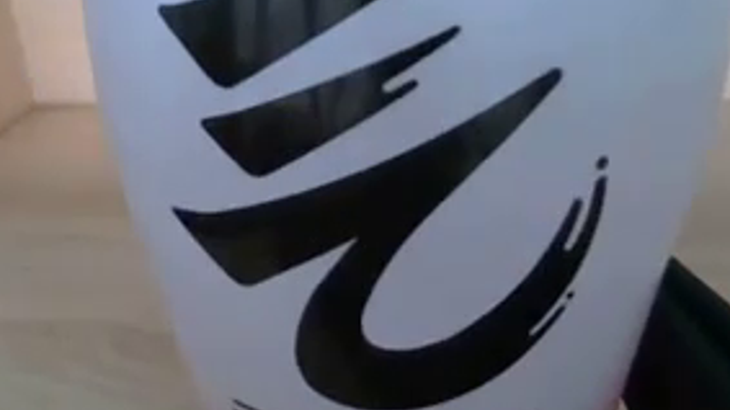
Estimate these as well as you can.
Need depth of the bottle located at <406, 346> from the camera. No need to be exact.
about 85 millimeters
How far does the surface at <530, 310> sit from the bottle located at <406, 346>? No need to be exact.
about 12 millimeters
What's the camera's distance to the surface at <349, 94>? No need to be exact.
about 73 millimeters
